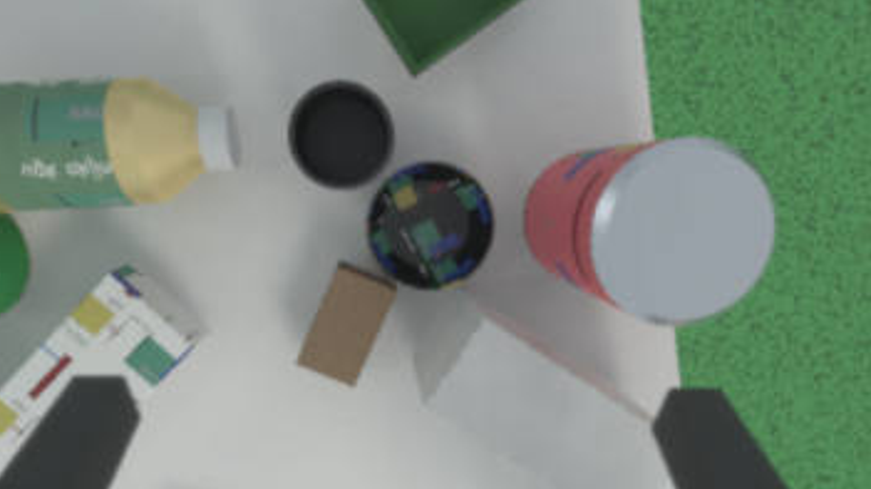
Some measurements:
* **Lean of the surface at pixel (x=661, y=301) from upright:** 89°
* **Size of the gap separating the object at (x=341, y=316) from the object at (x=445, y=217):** 0.4 cm
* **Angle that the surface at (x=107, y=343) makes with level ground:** 0°
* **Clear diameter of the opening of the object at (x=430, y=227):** 6.5 cm
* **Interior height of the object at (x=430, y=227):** 2.1 cm
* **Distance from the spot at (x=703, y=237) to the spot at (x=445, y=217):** 13.7 cm
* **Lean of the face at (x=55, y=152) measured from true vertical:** 81°
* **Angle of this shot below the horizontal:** 81°
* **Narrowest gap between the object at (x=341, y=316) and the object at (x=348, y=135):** 4.0 cm
